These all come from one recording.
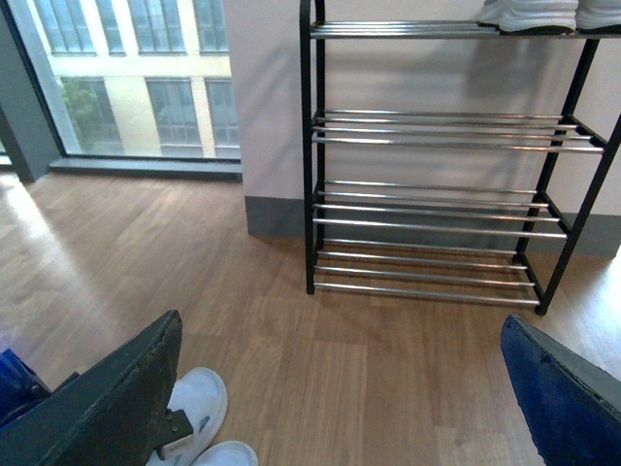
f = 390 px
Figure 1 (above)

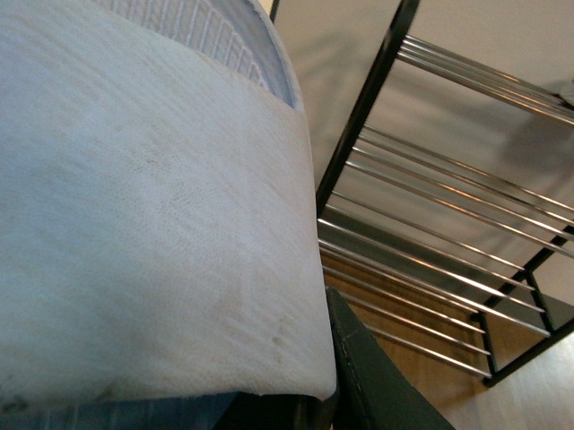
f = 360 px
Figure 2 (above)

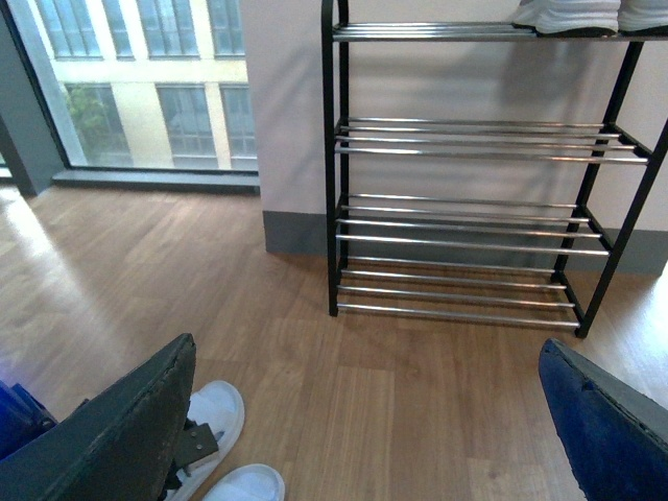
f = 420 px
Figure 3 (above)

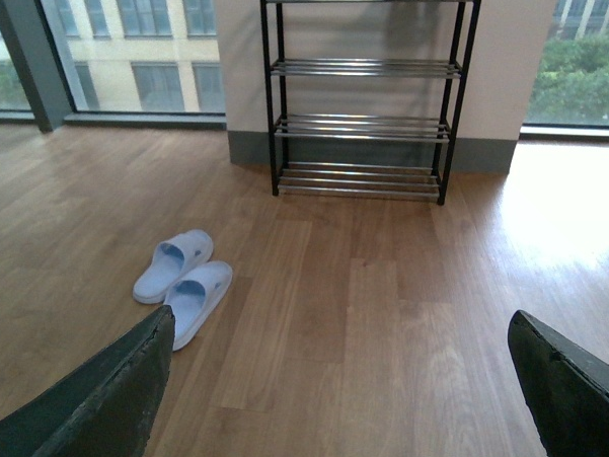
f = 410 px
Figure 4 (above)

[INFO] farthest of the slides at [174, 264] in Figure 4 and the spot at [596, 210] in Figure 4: The spot at [596, 210] in Figure 4
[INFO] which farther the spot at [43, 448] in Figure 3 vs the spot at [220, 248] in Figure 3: The spot at [220, 248] in Figure 3
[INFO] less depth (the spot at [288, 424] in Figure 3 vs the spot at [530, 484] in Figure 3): The spot at [530, 484] in Figure 3
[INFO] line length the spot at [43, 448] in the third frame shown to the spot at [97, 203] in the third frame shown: 1582 mm
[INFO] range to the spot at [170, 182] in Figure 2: 62 mm
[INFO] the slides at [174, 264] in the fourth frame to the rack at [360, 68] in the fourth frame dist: 729 mm
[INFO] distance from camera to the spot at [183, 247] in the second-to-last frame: 1156 mm
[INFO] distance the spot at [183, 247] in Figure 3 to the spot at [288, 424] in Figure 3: 666 mm
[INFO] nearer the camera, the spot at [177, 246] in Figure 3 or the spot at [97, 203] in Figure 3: The spot at [177, 246] in Figure 3
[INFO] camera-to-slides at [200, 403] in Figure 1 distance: 617 mm
